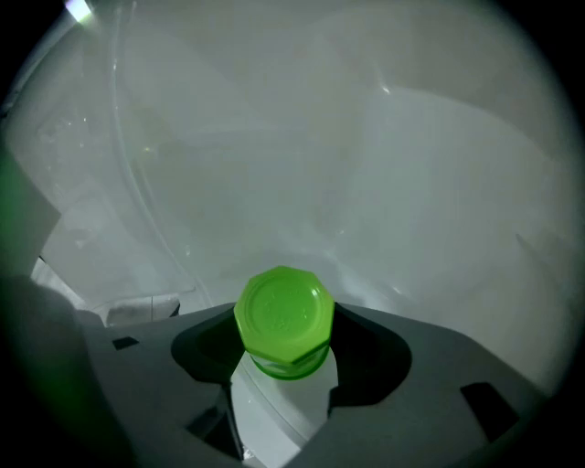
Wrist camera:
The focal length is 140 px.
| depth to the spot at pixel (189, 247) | 0.376 m |
